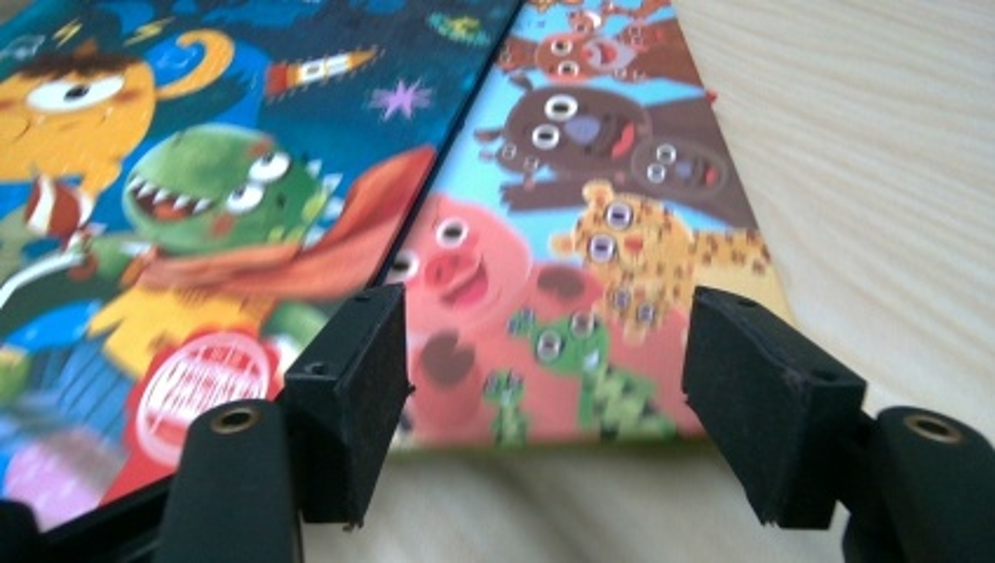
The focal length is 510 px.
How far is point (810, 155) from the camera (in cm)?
20.2
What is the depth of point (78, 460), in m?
0.111
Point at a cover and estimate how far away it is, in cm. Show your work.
Location: (585, 216)
Edges: (414, 228), (749, 211)
Size in the image = √((749 - 414)² + (228 - 211)²) = 335 px
True size ≈ 10.1 cm
Depth = focal length × true size / size in the image = 510 × 10.1 / 335 = 15.4 cm
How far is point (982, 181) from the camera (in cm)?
18.8
